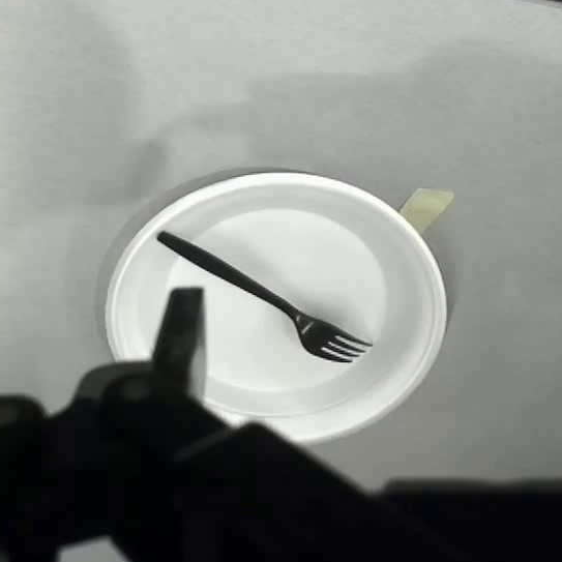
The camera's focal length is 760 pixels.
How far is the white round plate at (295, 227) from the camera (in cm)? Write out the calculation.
Real size ~ 21.6 cm
Edge pixels: (146, 224), (423, 374)
Size in the image = sqrt((423 - 146)**2 + (374 - 224)**2) = 315 px
Depth = focal length * real size / size in the image = 760 * 21.6 / 315 = 52.1 cm
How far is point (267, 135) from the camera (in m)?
0.469
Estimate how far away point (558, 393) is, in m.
0.569
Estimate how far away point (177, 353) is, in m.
0.128
